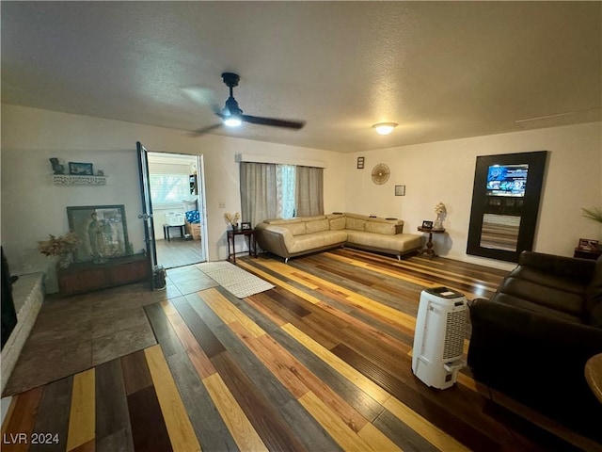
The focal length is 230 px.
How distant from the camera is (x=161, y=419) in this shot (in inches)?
58.7

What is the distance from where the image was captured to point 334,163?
641 cm

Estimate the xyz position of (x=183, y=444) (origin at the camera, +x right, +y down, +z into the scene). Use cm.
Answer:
(-67, 125, 134)

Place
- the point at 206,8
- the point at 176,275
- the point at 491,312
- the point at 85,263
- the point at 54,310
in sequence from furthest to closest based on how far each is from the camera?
the point at 176,275
the point at 85,263
the point at 54,310
the point at 491,312
the point at 206,8

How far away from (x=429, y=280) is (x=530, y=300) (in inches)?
62.2

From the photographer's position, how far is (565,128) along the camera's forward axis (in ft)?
11.4

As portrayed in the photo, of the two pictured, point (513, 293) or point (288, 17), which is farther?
point (513, 293)

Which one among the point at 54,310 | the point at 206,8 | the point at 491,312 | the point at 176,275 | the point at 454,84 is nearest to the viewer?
the point at 206,8

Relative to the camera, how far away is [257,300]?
3.05 m

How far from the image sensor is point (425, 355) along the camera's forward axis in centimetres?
174

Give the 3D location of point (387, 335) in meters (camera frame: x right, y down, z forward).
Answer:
(0.86, 1.09, 2.34)

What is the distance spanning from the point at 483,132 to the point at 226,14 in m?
4.37

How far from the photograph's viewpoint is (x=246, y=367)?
1.92m

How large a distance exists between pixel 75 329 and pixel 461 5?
13.4 feet

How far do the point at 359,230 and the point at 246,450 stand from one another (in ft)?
16.5

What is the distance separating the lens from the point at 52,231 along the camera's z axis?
10.4ft

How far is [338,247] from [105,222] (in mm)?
4470

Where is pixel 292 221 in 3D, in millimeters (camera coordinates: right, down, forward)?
(-201, -95, 5273)

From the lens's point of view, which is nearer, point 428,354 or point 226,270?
point 428,354

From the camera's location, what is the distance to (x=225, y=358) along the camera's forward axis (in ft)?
6.65

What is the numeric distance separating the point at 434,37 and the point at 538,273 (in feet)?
9.33

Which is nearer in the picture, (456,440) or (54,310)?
(456,440)

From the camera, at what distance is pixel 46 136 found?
9.90ft
